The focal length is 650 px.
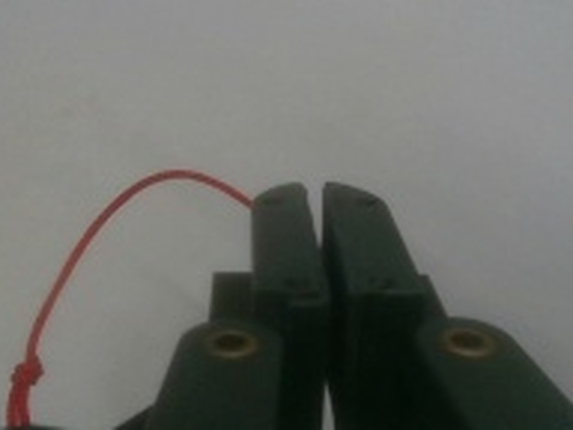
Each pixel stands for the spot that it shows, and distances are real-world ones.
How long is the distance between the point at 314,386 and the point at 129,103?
5.14 inches

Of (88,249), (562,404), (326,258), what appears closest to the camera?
(562,404)

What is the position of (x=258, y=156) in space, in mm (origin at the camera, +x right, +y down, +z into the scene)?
(-8, -16, 177)

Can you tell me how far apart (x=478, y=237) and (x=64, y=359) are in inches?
4.03

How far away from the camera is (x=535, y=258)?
159 millimetres

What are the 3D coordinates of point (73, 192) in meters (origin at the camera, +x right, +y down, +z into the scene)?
(-0.057, -0.006, 0.169)

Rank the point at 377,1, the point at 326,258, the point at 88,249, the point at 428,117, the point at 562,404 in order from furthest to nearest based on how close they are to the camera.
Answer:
the point at 377,1 → the point at 428,117 → the point at 88,249 → the point at 326,258 → the point at 562,404

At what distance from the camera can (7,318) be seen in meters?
0.149

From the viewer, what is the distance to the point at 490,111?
0.186 metres

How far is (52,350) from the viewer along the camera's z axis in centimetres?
14.4

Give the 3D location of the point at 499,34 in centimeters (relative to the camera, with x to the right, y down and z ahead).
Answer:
(6.7, -5.7, 20.6)

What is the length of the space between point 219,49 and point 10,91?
65mm

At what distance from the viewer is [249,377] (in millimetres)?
67

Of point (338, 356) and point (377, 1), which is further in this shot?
point (377, 1)

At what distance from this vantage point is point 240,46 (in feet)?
0.663

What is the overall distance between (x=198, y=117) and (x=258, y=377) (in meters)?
0.128

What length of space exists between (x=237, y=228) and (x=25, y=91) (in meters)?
0.082

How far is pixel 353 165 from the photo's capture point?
17.5cm

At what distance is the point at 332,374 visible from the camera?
0.278 feet

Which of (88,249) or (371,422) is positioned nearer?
(371,422)

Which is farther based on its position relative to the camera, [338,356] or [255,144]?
[255,144]

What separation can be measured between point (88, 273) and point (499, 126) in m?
0.118

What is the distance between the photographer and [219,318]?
0.084m
